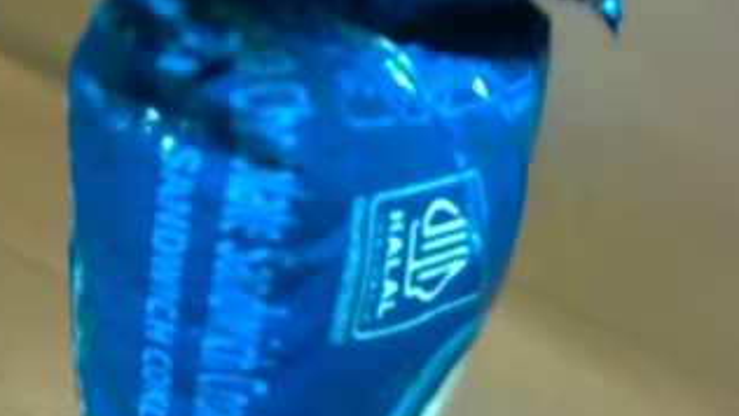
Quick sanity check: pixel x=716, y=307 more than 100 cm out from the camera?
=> no
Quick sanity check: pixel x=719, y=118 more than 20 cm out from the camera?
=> yes
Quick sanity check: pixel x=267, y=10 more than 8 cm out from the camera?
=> no
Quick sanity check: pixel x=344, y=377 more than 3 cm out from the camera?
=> yes
